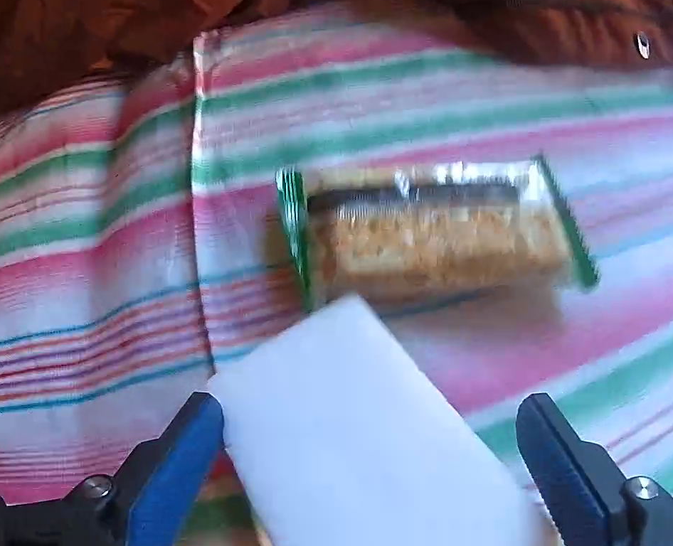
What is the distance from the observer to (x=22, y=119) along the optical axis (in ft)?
0.707

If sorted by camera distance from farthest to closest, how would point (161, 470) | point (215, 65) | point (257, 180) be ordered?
1. point (215, 65)
2. point (257, 180)
3. point (161, 470)

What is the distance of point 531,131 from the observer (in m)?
0.189

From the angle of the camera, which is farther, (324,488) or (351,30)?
(351,30)

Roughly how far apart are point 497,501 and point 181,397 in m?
0.104

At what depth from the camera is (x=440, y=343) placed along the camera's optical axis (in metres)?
0.145

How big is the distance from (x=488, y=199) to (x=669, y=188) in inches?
4.64

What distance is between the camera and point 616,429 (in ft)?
0.413

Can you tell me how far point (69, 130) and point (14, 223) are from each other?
0.063 m

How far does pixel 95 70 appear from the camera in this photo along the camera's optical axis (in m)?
0.209

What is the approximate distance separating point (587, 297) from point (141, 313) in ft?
0.562

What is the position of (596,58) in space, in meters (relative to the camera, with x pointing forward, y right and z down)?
(0.204, 0.152, -0.129)

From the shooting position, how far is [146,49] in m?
0.206

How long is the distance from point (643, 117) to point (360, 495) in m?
0.242

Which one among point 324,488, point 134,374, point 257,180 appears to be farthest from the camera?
point 257,180

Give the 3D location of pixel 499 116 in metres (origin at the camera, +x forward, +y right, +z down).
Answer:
(0.193, 0.078, -0.077)

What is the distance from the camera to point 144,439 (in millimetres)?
133

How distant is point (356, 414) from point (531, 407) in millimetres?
46

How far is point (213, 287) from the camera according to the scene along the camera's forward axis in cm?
15.6

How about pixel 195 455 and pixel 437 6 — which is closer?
pixel 195 455

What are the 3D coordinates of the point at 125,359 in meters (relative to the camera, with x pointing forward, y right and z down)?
(0.148, -0.079, 0.032)

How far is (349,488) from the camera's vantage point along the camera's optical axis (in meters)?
0.101

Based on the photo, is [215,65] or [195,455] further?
[215,65]
